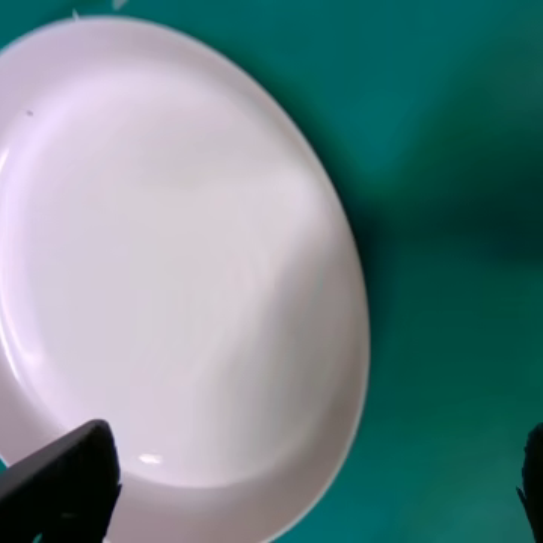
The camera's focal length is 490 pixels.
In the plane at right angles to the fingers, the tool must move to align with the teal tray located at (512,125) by 5.5 centimetres to the right and 5.0 centimetres up.
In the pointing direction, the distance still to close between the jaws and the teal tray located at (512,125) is 7.3 centimetres.
